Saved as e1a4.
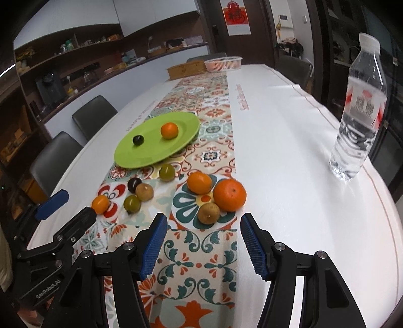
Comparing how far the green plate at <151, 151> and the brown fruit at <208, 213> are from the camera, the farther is the green plate.
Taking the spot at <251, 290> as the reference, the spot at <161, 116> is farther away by 29.0cm.
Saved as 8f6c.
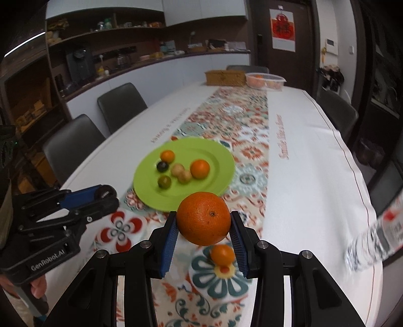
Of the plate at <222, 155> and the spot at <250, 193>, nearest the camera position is the spot at <250, 193>.
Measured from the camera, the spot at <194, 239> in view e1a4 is 17.7cm away.
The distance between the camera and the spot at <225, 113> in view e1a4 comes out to 38.0cm.
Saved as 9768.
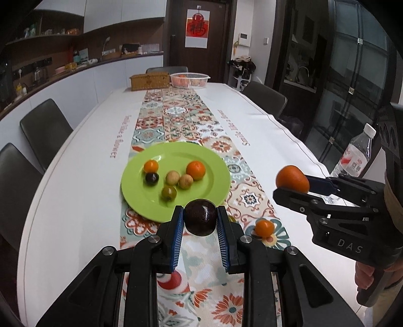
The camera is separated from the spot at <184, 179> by 28.4cm.
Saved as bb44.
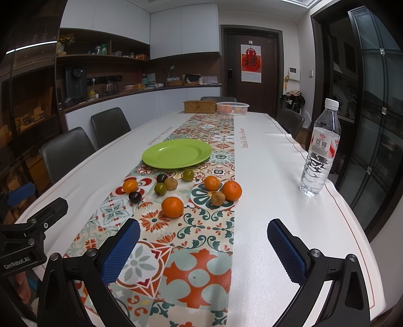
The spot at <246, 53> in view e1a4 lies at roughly 172.7cm from the camera.
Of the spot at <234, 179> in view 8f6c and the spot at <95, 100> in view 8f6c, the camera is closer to the spot at <234, 179> in view 8f6c.
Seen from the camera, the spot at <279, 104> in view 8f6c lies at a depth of 59.5cm.
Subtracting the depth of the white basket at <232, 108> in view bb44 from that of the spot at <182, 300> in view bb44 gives -91.4cm.
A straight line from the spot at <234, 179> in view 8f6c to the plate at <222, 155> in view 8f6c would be 6.3cm long.
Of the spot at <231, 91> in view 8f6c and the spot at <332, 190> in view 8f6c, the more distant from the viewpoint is the spot at <231, 91> in view 8f6c.
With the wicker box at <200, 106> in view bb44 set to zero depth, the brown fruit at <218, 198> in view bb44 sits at -86.2cm.
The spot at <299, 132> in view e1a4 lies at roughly 27.3cm from the camera.
